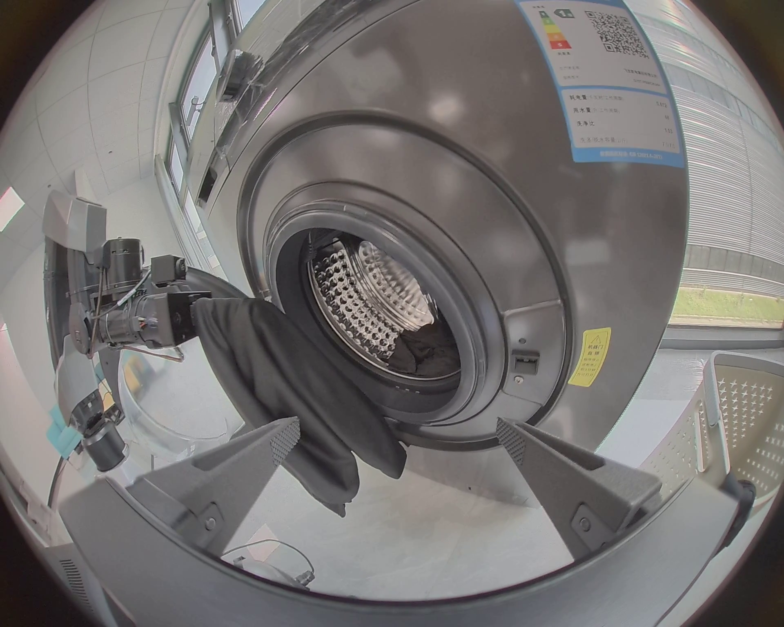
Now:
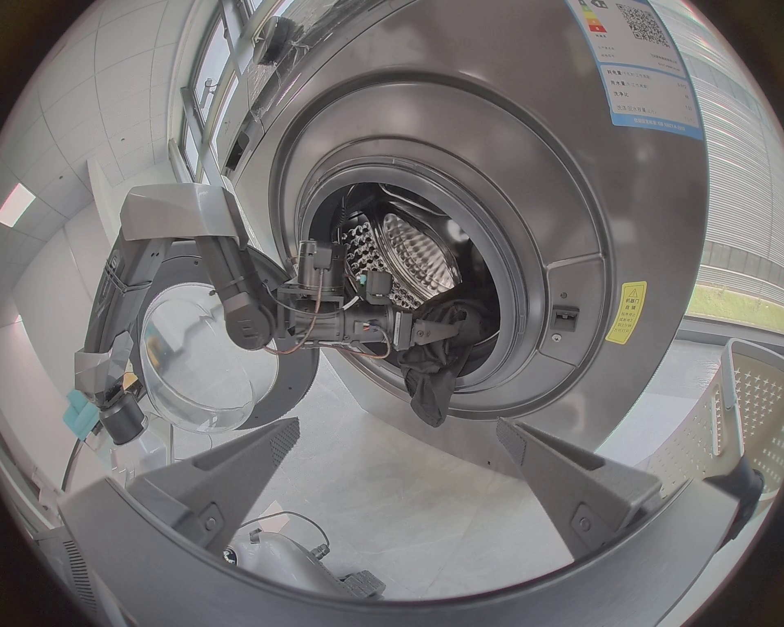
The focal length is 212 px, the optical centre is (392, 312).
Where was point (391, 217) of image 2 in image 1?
[367, 244]
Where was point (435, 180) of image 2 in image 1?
[386, 228]
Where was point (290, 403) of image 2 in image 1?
hidden
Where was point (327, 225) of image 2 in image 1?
[296, 258]
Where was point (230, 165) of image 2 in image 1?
[203, 197]
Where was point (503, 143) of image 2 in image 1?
[452, 190]
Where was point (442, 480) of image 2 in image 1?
[424, 505]
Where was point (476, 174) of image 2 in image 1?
[427, 222]
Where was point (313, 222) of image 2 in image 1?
[279, 259]
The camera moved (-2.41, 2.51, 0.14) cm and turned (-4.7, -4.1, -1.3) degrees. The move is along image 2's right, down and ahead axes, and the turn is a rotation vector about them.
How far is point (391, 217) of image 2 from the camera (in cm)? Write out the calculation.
Match in image 1: (367, 244)
Lens distortion: small
With the camera's turn undone = (367, 244) rotated by (4.7, 4.1, 1.3) degrees = (384, 224)
Disparity in x = 384 - 391 = -7 px, too small to triangulate
Depth ≈ 52.3 cm
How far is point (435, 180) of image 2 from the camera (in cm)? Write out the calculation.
Match in image 1: (386, 228)
Lens distortion: too large to triangulate
Depth ≈ 14.2 cm
